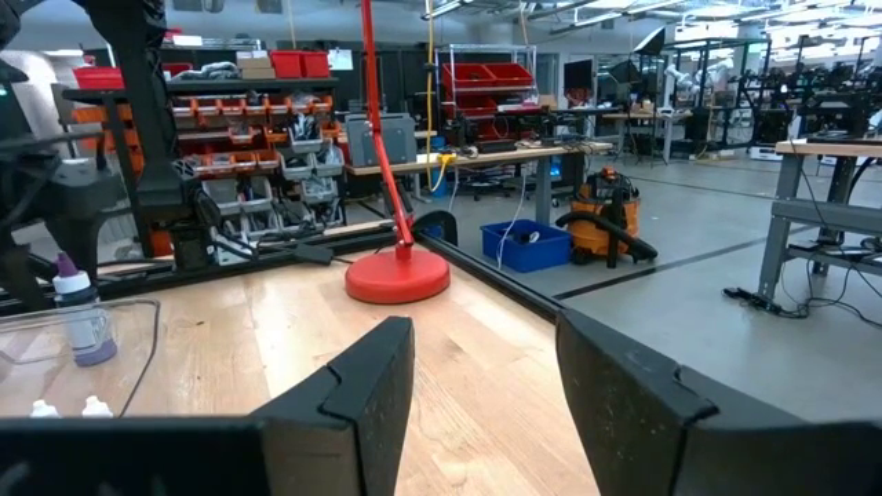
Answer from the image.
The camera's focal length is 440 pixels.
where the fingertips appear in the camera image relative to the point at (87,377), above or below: Above.
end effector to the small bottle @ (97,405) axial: 16.8 cm.
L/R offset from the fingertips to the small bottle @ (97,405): Left by 27.0 cm.
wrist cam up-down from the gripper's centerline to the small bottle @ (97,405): Down by 16.7 cm.
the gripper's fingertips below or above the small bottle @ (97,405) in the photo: Above.
